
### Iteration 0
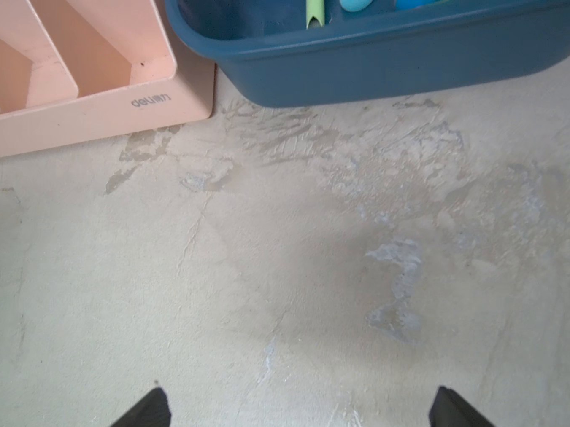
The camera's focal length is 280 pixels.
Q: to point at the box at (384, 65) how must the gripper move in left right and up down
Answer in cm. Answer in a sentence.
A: Move the gripper 4.3 cm right and 10.3 cm up.
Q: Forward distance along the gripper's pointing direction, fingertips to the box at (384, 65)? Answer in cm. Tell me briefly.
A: About 11.6 cm.

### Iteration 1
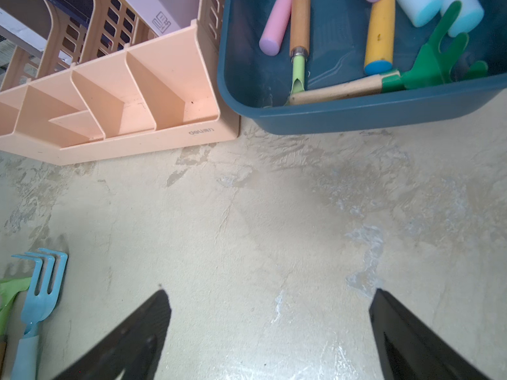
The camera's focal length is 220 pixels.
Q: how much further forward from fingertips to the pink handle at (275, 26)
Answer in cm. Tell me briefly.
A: About 25.0 cm along the axis.
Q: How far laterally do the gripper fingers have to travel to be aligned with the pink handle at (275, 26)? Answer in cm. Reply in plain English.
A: 0.2 cm right to line up with the pink handle at (275, 26).
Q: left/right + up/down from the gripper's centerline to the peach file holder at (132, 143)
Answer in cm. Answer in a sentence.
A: Translate 17.8 cm left and 1.0 cm up.
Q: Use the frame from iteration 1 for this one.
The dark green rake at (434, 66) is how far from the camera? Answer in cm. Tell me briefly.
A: Looks like 20.9 cm.
